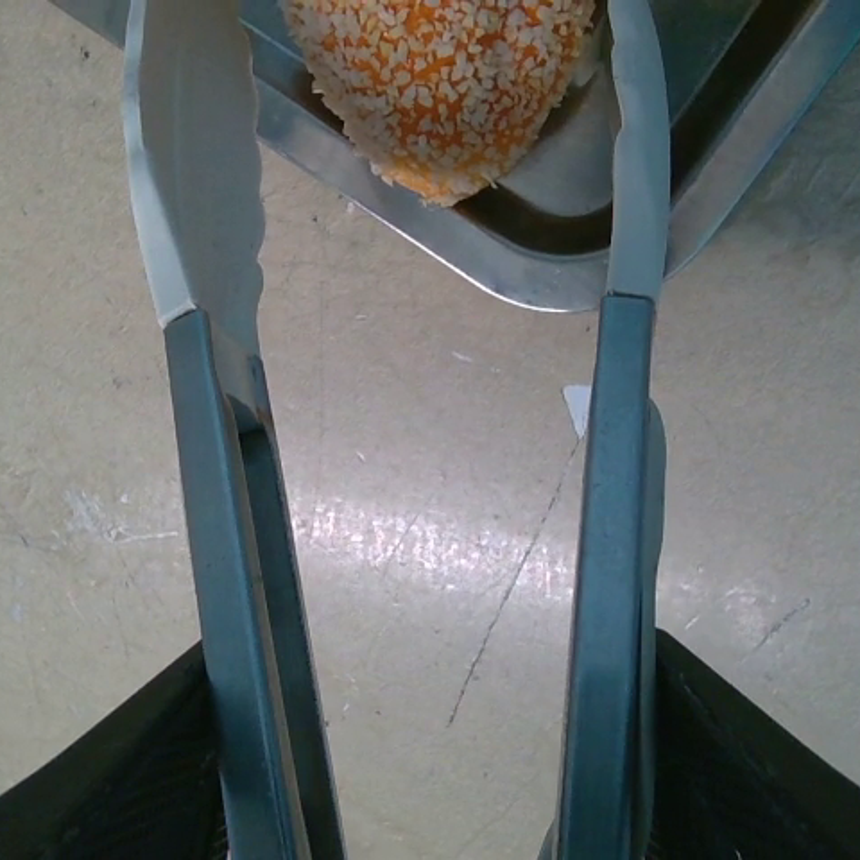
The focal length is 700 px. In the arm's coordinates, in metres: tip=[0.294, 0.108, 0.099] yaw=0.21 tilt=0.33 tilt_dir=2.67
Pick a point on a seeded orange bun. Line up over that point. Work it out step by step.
Seeded orange bun: pixel (443, 74)
Going straight down, the gripper lands at: (530, 453)
Offset right in the image ≈ -0.010 m
Offset up in the image ≈ 0.082 m
Image right, in the arm's axes = (cos(yaw), sin(yaw)) = (cos(0.21), sin(0.21)) = (0.978, 0.208)
Image up, in the arm's axes = (-sin(yaw), cos(yaw)) = (-0.208, 0.978)
Move = offset right · image right + offset up · image up = -0.010 · (0.978, 0.208) + 0.082 · (-0.208, 0.978) = (-0.027, 0.078) m
Goal = tip + move = (0.294, 0.108) + (-0.027, 0.078) = (0.267, 0.186) m
Length of the move = √((-0.027)² + 0.078²) = 0.083 m
Lined up before the move (within 0.02 m)? 0.083 ≥ 0.02, so no
